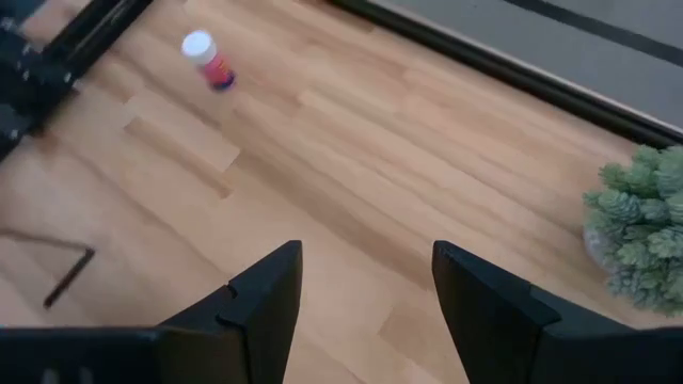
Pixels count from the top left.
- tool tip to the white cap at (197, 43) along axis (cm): 37
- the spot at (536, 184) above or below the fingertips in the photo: above
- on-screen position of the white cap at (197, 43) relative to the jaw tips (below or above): above
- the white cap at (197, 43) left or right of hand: left
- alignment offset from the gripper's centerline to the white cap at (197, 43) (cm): left: 19 / up: 8
